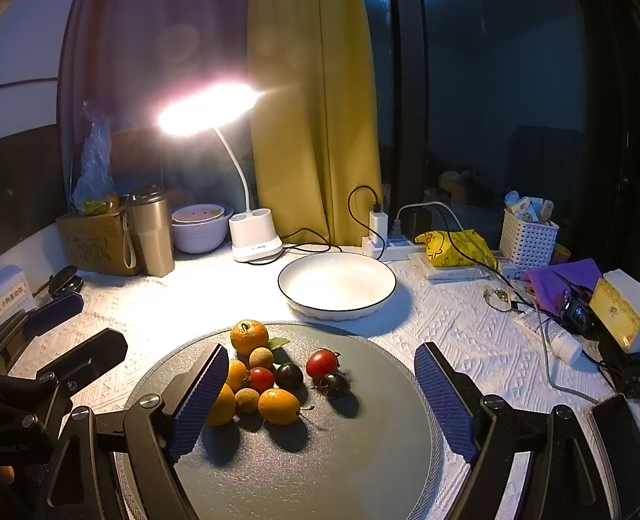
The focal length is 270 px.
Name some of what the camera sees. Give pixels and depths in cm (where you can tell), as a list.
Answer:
- round grey mat [325,477]: 16.5 cm
- steel tumbler [149,233]: 41.6 cm
- lit desk lamp [253,242]: 55.6 cm
- phone [620,451]
- empty white bowl [336,286]: 42.8 cm

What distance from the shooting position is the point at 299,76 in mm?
405

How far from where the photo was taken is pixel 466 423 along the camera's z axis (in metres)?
0.062

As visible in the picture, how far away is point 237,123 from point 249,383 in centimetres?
48.3

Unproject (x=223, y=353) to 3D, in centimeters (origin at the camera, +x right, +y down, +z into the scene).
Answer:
(-4.1, 3.9, 10.5)

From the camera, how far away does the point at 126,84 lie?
0.431 meters

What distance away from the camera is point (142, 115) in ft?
1.567

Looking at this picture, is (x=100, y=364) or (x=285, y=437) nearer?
(x=100, y=364)

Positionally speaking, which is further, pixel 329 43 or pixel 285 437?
pixel 329 43

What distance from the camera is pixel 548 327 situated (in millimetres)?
266

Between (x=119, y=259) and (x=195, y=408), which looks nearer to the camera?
(x=195, y=408)

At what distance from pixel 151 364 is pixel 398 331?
318 mm

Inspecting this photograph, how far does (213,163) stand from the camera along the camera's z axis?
1.884ft

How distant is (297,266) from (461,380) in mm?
390

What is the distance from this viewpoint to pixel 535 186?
0.562 meters

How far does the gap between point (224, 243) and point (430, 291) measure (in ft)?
1.488

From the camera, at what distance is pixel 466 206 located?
1.954ft

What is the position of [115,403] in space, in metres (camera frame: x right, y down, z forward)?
(-0.227, 0.155, 0.207)
